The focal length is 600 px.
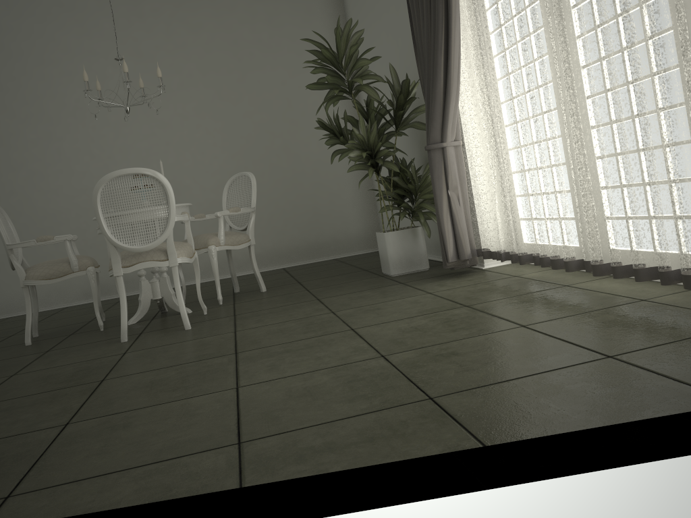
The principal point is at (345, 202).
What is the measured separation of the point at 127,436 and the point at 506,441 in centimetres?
121

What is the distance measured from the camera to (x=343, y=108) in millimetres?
7296

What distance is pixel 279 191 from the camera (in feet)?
23.3

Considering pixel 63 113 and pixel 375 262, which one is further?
pixel 63 113

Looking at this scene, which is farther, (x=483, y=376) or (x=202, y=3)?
(x=202, y=3)

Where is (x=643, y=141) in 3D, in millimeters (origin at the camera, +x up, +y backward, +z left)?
(247, -2395, -1198)

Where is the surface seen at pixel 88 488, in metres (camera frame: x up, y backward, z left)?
(-0.75, -1.56, 0.67)

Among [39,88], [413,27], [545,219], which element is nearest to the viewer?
[545,219]

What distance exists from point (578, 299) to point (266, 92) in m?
5.06

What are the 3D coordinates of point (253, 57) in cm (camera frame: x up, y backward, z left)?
(173, -711, 110)

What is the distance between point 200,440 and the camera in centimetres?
178

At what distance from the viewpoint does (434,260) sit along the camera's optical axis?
5376 mm

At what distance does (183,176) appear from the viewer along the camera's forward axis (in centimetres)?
691

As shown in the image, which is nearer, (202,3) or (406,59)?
(406,59)

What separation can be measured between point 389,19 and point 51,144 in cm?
397

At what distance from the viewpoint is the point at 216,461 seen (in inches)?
63.2

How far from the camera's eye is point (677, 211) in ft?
7.42

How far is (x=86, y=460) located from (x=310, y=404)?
0.69 m

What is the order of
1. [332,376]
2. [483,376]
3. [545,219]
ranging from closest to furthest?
[483,376] → [332,376] → [545,219]

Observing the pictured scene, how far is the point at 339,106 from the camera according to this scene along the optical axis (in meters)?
7.28

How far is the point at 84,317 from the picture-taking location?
5365mm

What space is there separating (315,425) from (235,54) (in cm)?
597

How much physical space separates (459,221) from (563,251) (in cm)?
111
